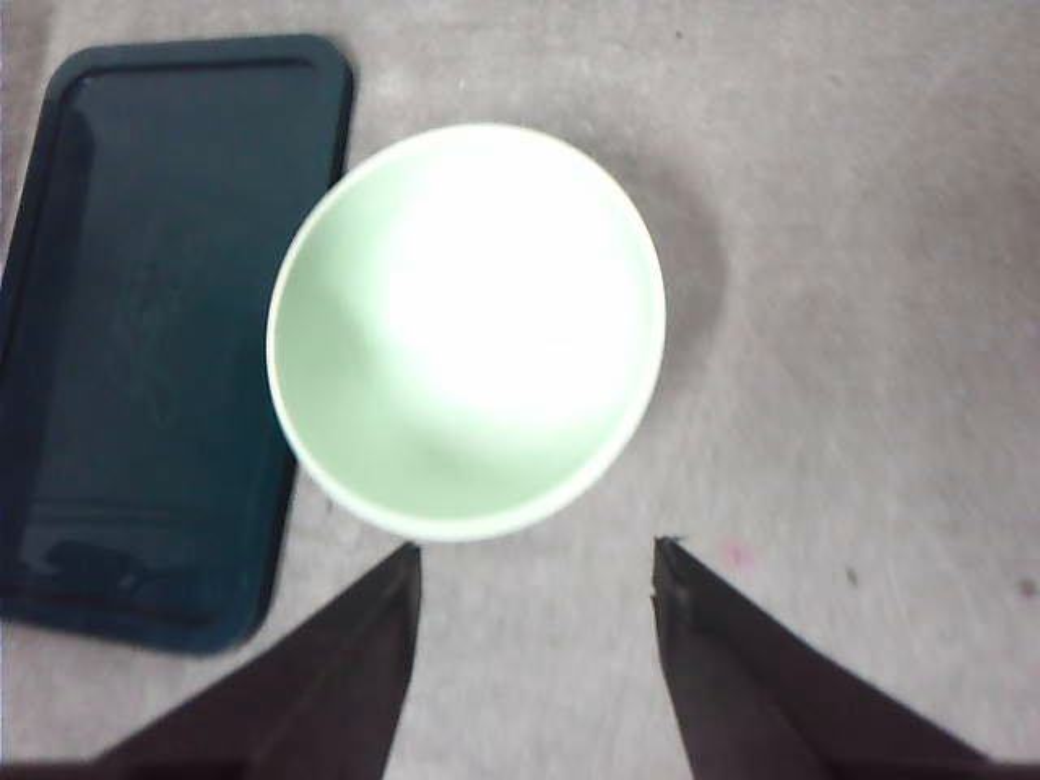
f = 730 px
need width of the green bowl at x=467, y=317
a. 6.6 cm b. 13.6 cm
b.
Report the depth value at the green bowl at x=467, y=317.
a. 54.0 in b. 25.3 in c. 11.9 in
c.
